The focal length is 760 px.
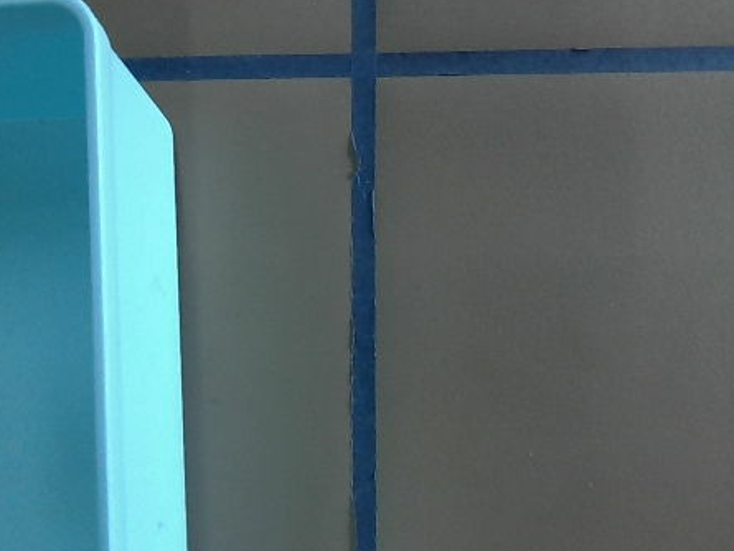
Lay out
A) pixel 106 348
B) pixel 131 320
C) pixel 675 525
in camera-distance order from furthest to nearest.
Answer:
pixel 675 525 > pixel 131 320 > pixel 106 348

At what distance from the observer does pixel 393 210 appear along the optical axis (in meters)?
0.317

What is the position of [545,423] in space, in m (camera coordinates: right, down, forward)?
(0.073, 0.060, 0.312)

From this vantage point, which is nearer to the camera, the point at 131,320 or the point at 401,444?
the point at 131,320

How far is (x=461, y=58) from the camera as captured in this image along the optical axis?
317 mm

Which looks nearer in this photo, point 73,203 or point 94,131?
point 94,131

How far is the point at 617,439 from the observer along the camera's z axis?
1.017 ft

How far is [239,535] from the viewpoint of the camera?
0.316m

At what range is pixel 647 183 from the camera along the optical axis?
312mm

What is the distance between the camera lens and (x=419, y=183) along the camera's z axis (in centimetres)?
31.7

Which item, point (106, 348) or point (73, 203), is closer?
point (106, 348)

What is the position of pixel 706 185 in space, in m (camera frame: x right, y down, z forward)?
(0.139, -0.037, 0.311)

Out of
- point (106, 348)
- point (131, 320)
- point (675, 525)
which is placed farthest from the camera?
point (675, 525)

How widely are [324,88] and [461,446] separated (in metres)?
0.159

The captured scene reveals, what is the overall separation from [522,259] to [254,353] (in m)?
0.117

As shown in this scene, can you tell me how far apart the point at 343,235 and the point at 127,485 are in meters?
0.134

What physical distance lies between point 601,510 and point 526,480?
1.27 inches

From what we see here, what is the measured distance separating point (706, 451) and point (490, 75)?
0.582 feet

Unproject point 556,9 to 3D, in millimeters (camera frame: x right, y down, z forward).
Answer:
(79, -110, 316)

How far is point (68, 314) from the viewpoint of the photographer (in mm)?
319

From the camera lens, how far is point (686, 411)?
12.17 inches

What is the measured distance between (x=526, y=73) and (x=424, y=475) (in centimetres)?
17.2

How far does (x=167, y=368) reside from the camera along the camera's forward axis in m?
0.292
